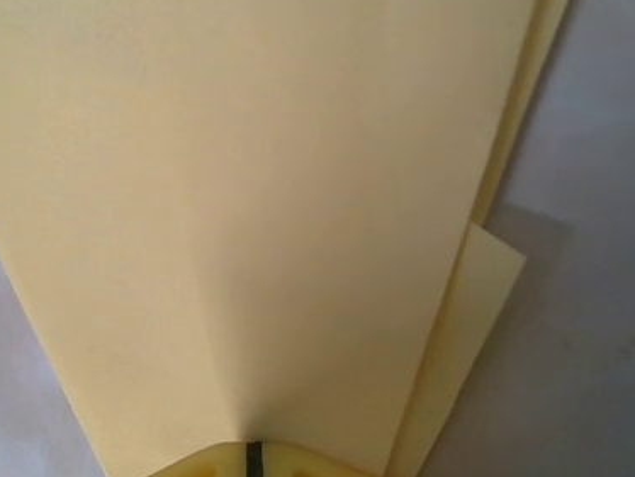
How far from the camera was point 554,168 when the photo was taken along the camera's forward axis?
0.207 feet

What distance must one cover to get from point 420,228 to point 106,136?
4.5 cm

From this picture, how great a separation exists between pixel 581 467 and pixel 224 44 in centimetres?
5.9

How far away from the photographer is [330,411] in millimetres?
85

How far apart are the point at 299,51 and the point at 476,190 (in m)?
0.024

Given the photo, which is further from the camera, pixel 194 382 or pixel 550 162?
pixel 194 382

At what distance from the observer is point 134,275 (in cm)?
9.5

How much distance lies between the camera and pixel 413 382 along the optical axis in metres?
0.078

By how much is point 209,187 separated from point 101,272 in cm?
2.7

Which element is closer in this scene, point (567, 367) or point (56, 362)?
point (567, 367)

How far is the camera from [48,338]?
0.111 m

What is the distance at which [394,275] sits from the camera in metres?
0.074

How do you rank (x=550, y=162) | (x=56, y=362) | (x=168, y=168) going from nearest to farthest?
(x=550, y=162)
(x=168, y=168)
(x=56, y=362)

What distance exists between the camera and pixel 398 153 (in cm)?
7.0

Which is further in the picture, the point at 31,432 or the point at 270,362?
the point at 31,432

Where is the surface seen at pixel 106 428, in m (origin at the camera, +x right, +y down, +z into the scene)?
(-0.036, 0.032, 0.110)

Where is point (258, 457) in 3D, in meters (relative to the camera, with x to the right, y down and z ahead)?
(-0.008, 0.028, 0.085)

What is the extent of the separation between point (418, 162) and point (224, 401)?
46mm

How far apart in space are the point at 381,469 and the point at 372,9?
5.4 cm

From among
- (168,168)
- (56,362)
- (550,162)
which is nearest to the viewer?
(550,162)

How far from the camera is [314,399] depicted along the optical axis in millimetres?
85

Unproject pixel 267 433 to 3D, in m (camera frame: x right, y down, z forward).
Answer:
(-0.007, 0.027, 0.091)

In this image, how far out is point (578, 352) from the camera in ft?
0.221
